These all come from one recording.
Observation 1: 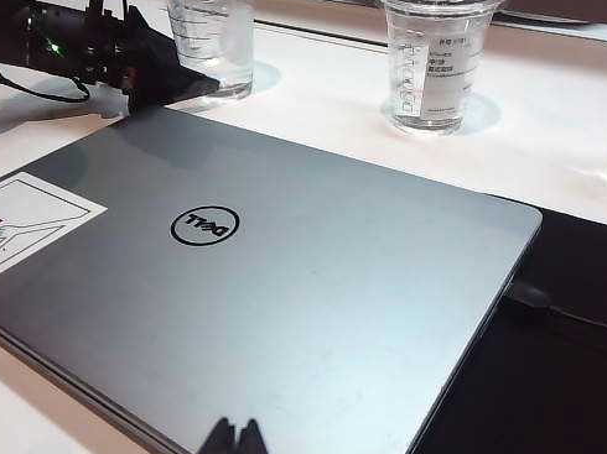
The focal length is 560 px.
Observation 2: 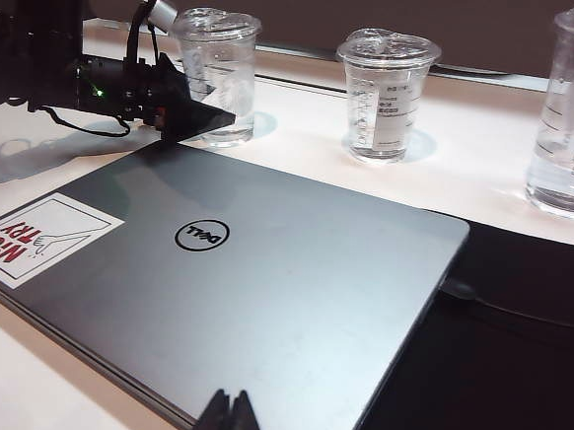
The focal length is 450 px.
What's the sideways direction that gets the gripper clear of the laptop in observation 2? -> right
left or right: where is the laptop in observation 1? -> left
